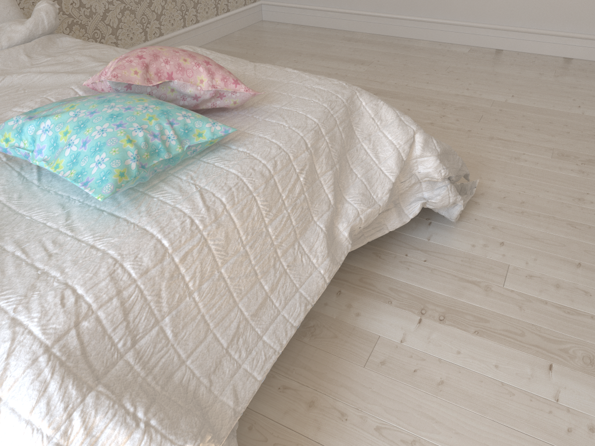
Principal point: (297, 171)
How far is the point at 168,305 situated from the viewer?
34.2 inches

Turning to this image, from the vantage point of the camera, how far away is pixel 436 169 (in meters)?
1.53

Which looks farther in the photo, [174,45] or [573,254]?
[174,45]

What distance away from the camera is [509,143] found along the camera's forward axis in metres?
2.27

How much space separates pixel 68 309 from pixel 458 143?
73.8 inches

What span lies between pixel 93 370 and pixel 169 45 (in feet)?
9.49

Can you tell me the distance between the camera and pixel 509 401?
1.16 m

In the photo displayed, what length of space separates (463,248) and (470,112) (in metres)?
1.12

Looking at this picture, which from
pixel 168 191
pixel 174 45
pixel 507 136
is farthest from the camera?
pixel 174 45

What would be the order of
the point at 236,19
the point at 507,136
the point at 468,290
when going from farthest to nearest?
the point at 236,19 > the point at 507,136 > the point at 468,290

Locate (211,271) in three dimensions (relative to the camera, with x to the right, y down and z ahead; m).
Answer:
(-0.16, 0.19, 0.95)

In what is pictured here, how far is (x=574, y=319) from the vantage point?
1.37 m

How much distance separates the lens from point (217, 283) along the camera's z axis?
961 millimetres

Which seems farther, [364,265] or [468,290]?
[364,265]

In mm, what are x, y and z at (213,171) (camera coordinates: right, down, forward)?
(-177, -1, 1079)

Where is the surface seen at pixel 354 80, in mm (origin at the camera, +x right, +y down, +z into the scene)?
(333, -530, 2984)

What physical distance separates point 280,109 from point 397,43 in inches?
98.5

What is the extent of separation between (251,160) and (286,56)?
238 cm

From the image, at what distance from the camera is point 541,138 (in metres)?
2.30

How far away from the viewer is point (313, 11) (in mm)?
4007

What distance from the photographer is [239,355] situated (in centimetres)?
94

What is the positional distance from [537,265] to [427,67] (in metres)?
1.85

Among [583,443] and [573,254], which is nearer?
[583,443]
